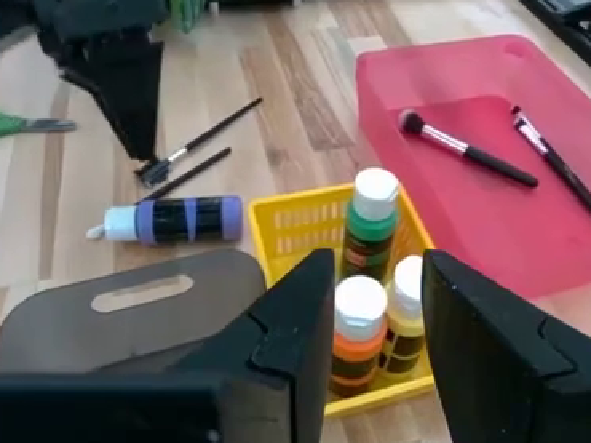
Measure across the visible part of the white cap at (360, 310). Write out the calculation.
Real span ~ 3.3 cm
Endpoints: (359, 341), (362, 276)
Span in pixels = sqrt((362 - 359)**2 + (341 - 276)**2) = 65 px
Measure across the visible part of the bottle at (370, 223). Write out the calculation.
Real span ~ 3.3 cm
Endpoints: (345, 220), (396, 227)
Span in pixels = sqrt((396 - 345)**2 + (227 - 220)**2) = 51 px
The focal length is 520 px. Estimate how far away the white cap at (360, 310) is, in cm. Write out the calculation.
Depth = focal length * real span / span in pixels = 520 * 3.3 / 65 = 26.4 cm
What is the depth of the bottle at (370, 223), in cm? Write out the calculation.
Depth = focal length * real span / span in pixels = 520 * 3.3 / 51 = 33.6 cm
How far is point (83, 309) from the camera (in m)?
0.295
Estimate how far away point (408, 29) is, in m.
0.657
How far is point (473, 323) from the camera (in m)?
0.075
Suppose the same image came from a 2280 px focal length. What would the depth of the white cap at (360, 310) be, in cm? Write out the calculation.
Depth = focal length * real span / span in pixels = 2280 * 3.3 / 65 = 115.8 cm
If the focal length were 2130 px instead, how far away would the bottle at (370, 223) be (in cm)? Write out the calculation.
Depth = focal length * real span / span in pixels = 2130 * 3.3 / 51 = 137.8 cm
